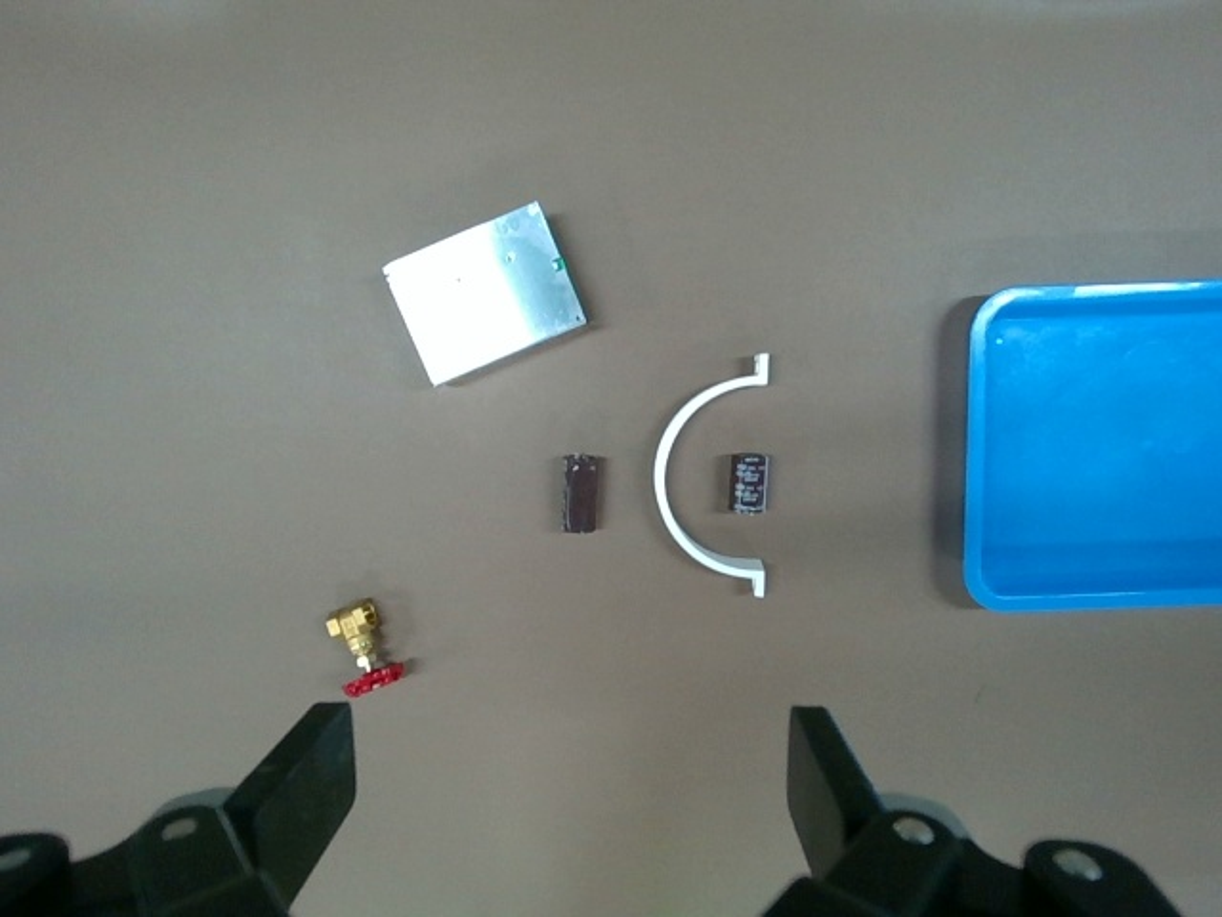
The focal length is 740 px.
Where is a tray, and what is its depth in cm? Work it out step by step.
Pixel: (1093, 507)
Opposite edges: (1093, 285), (1093, 606)
Size in pixels = 606 - 285 = 321 px
Physical size ≈ 26.1 cm
Depth = focal length · physical size / size in pixels = 740 · 26.1 / 321 = 60.2 cm
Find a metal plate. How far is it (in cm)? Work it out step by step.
Pixel: (485, 295)
Opposite edges: (406, 327), (563, 261)
Size in pixels = √((563 - 406)² + (327 - 261)²) = 170 px
Physical size ≈ 13.1 cm
Depth = focal length · physical size / size in pixels = 740 · 13.1 / 170 = 57.0 cm
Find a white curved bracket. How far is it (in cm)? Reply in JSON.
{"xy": [749, 568], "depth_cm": 61.5}
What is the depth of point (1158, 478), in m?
0.623
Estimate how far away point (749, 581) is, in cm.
63.8
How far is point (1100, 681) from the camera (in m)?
0.650
